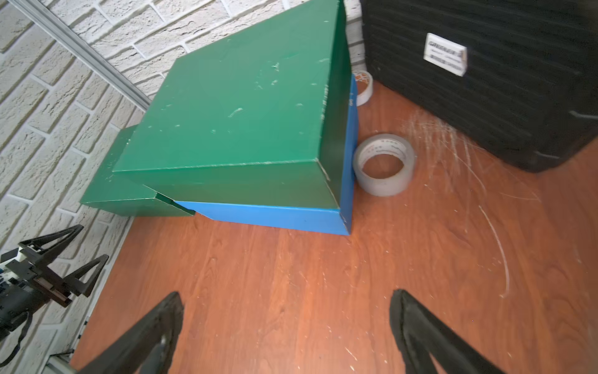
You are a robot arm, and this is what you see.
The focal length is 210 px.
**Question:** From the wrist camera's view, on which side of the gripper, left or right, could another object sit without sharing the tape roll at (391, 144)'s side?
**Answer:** Left

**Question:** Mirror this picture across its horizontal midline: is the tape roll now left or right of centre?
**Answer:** Right

